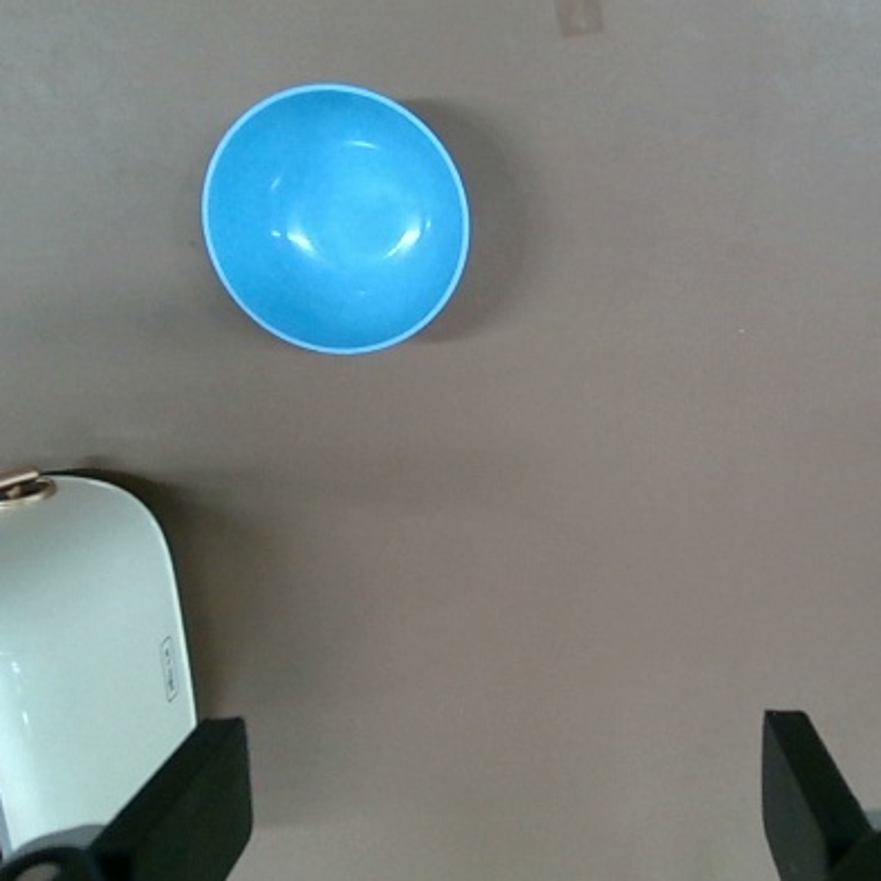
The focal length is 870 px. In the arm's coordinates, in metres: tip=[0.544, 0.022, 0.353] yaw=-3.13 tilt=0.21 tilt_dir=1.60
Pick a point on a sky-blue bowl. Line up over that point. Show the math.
Sky-blue bowl: pixel (337, 207)
Going straight down, the gripper lands at: (544, 328)
Offset right in the image ≈ -0.112 m
Offset up in the image ≈ 0.071 m
Image right, in the arm's axes = (cos(yaw), sin(yaw)) = (cos(-3.13), sin(-3.13)) = (-1.000, -0.012)
Image up, in the arm's axes = (-sin(yaw), cos(yaw)) = (0.012, -1.000)
Move = offset right × image right + offset up × image up = -0.112 × (-1.000, -0.012) + 0.071 × (0.012, -1.000) = (0.113, -0.070) m
Goal = tip + move = (0.544, 0.022) + (0.113, -0.070) = (0.657, -0.048) m
Distance to move = √(0.113² + (-0.070)²) = 0.133 m
Lined up already (within 0.02 m)? 0.133 ≥ 0.02, so no
